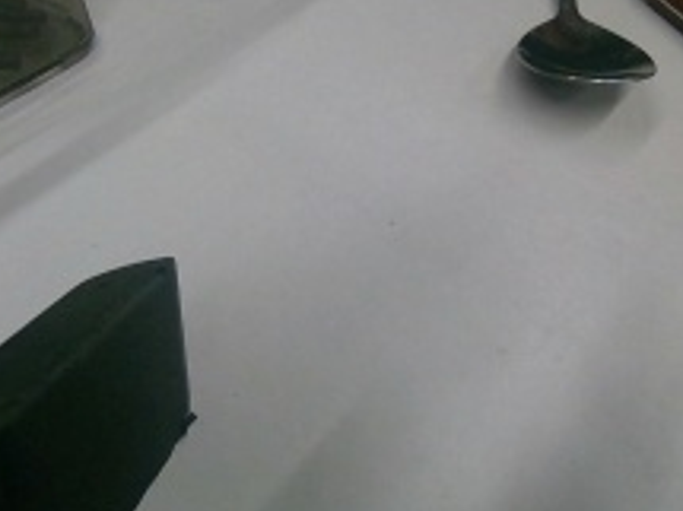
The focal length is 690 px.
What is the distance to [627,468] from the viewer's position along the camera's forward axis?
0.397 feet

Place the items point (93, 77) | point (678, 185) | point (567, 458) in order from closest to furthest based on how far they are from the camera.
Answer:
point (567, 458) → point (678, 185) → point (93, 77)

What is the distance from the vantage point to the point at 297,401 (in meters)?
0.130

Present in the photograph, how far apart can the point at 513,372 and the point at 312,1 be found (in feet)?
0.425

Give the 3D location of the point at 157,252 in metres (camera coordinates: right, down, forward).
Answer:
(-0.039, -0.001, 0.151)

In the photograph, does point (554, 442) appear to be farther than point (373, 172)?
No

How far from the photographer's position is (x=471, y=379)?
13.2 cm

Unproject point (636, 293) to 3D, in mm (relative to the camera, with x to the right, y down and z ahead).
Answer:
(64, 8, 144)

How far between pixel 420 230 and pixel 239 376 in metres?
0.051

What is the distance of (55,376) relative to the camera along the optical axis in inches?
2.57

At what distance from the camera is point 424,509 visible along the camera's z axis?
118mm

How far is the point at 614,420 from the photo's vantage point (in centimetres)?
12.6

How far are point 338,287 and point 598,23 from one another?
0.404ft

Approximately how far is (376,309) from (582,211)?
56 mm

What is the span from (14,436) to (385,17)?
0.170 metres

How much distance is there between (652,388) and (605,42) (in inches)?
3.93

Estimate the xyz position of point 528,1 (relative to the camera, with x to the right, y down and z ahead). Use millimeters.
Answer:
(58, -79, 207)

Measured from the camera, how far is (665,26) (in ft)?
0.656

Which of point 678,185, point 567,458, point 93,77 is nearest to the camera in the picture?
point 567,458

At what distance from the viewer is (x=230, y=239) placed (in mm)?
153

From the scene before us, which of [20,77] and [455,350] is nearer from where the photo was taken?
[455,350]

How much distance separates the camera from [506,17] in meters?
0.202
